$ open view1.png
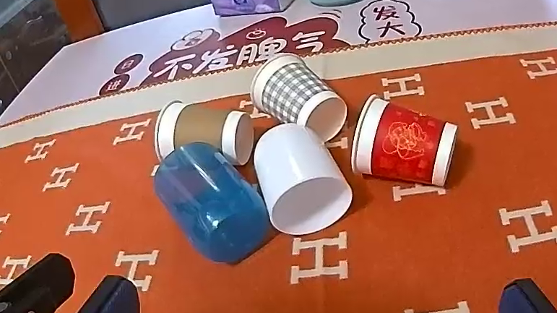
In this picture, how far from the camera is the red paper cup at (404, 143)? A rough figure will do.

about 35 centimetres

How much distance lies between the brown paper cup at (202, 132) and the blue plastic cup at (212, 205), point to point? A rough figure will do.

about 10 centimetres

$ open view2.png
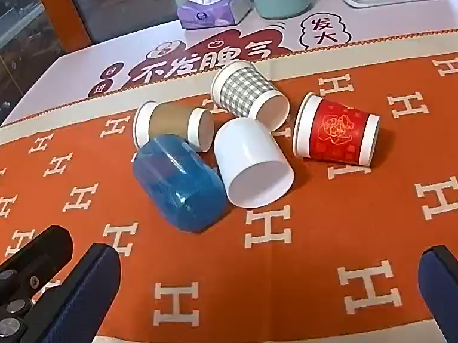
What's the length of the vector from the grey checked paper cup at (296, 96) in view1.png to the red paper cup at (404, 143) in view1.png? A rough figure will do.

about 13 centimetres

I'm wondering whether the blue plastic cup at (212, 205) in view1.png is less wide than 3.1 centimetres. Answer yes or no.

no

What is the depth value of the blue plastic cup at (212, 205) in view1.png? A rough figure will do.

about 35 centimetres

